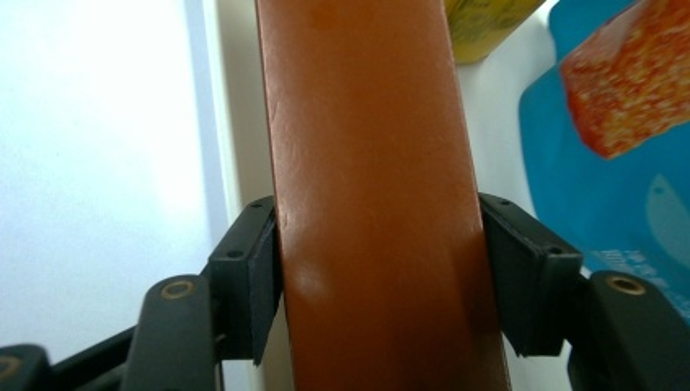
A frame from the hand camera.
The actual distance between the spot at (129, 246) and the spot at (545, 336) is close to thirteen centimetres.
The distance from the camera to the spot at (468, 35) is fourteen centimetres.
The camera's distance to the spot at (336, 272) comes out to eight centimetres.
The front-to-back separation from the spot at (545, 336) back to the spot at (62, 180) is six centimetres.
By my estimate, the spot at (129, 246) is thirteen centimetres from the camera.
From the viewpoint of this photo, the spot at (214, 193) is fourteen centimetres away.
